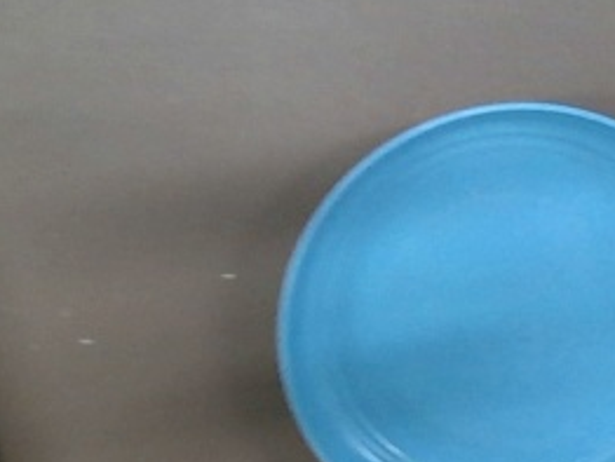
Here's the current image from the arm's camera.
[request] How far does the camera sit from the surface at (179,94)? No need to be exact. Write numbers in words.
[reply] thirty-nine centimetres
[request] What distance separates the surface at (125,273) from the surface at (179,94)? No need to be exact. Write numbers in words.
[reply] eight centimetres
[request] Estimate how far from the lens the surface at (125,273) is. No need to be exact. Write numbers in words.
[reply] forty-one centimetres
[request] What's the range from the camera to the surface at (339,299)? No need to be exact. Write numbers in words.
[reply] thirty-nine centimetres
[request] From this vantage point, how far off is the surface at (451,55)? No need to be exact. Write numbers in words.
[reply] thirty-eight centimetres
[request] Compute the depth of the surface at (34,460) in camera coordinates. No need to be exact. Write numbers in words.
[reply] forty-three centimetres
